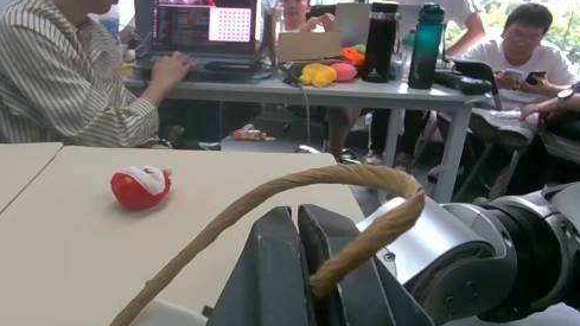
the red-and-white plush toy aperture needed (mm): 65
